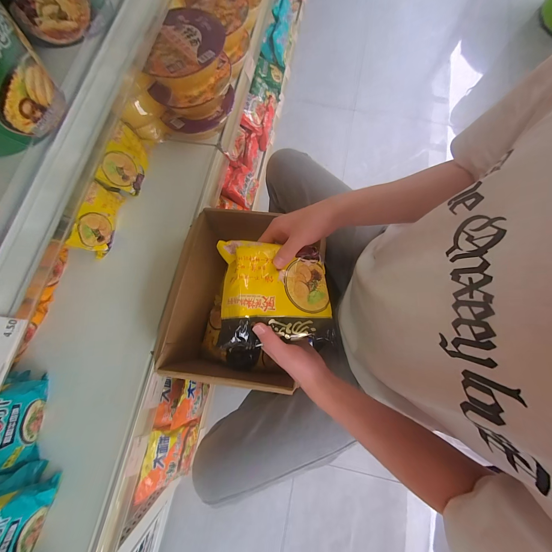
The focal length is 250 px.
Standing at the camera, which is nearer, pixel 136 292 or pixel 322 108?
pixel 136 292

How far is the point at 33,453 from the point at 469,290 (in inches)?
29.77

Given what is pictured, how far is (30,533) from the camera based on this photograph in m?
0.43

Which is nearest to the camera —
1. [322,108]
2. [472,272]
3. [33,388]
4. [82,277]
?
[472,272]

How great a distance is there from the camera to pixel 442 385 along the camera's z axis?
221 millimetres

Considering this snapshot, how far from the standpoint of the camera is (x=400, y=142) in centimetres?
132.2

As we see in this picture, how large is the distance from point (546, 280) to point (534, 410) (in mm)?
79

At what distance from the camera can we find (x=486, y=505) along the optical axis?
0.745ft

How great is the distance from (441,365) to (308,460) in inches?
11.53

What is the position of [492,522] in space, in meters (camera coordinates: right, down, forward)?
(0.188, 0.213, 0.216)

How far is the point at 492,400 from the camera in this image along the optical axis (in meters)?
0.18

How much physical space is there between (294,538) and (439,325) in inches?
43.97

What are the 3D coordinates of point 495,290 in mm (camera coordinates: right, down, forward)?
(163, 10, 186)

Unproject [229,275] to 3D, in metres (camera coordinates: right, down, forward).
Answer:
(-0.059, -0.001, 0.318)

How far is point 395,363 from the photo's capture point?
0.29 m

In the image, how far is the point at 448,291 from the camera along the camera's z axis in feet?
0.74

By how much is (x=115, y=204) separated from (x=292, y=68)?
121.2 cm

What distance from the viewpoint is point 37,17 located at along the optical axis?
0.24 m

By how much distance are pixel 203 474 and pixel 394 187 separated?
50.6 cm

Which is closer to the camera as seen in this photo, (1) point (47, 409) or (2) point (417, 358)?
(2) point (417, 358)

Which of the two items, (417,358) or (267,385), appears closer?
(417,358)

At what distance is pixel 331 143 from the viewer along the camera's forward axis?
132.0cm

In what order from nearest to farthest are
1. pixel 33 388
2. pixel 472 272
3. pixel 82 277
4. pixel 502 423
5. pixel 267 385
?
pixel 502 423 < pixel 472 272 < pixel 267 385 < pixel 33 388 < pixel 82 277
